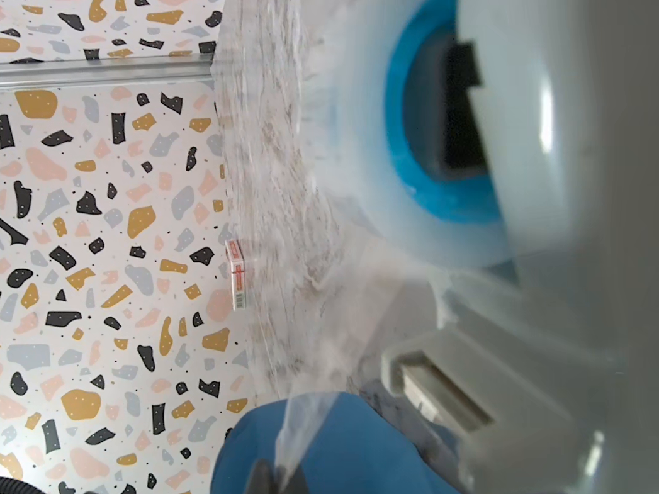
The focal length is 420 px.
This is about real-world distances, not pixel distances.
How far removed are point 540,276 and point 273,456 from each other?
172 millimetres

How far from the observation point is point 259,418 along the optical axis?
217 millimetres

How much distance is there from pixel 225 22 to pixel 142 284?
0.45 m

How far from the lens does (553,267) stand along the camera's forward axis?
0.223ft

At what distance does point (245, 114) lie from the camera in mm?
469

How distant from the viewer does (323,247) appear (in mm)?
276

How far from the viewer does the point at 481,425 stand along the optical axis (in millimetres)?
82

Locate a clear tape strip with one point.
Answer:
(303, 420)

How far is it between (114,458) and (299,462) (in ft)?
2.28

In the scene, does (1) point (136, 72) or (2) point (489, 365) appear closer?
(2) point (489, 365)

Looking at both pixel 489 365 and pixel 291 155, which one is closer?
pixel 489 365

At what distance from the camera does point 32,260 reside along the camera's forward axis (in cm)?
67.9

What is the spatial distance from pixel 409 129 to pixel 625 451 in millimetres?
61

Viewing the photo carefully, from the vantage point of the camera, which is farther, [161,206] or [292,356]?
[161,206]

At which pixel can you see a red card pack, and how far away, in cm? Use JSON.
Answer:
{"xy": [236, 272], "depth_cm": 62.5}

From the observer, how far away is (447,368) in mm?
94

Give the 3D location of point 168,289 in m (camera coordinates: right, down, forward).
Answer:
(-0.301, 0.074, 0.755)

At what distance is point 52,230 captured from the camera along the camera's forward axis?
0.69 metres

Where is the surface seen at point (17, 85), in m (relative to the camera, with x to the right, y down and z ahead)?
(-0.526, -0.256, 0.647)
